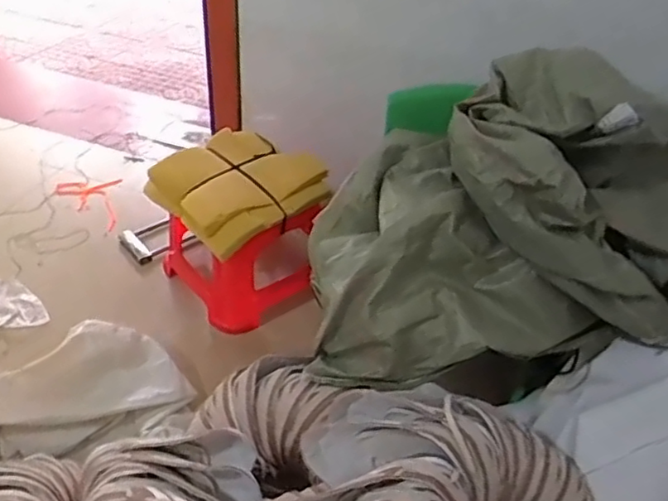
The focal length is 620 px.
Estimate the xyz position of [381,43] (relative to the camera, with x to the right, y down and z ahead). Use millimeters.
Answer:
(117, -514, 1558)

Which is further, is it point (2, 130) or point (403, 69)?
point (2, 130)

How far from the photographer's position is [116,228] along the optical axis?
61.98 inches

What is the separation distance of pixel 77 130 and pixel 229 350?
0.947m

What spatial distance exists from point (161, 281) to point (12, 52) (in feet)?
5.005

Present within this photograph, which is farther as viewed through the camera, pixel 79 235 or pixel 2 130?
pixel 2 130

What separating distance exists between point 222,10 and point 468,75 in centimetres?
59.6

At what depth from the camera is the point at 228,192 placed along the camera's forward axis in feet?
4.057

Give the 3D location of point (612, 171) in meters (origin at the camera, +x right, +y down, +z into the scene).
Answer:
(0.492, -0.139, 1.111)

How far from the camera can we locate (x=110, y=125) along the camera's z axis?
6.771ft

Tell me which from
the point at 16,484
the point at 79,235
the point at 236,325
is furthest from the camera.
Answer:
the point at 79,235

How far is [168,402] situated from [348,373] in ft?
1.100

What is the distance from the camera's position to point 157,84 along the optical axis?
2.349 m

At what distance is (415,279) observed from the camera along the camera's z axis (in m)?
1.016

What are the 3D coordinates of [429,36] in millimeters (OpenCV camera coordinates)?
(221, -496, 1459)

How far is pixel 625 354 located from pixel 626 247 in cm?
19.3

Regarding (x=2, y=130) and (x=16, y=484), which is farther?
(x=2, y=130)

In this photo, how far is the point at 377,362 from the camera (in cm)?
100.3

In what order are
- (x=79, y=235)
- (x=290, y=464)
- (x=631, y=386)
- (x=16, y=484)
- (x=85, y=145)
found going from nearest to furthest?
(x=16, y=484) → (x=290, y=464) → (x=631, y=386) → (x=79, y=235) → (x=85, y=145)

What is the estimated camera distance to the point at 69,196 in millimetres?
1626

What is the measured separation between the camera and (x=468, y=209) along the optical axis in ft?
3.337

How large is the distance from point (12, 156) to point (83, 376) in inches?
37.22

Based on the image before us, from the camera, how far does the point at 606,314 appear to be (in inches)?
39.76
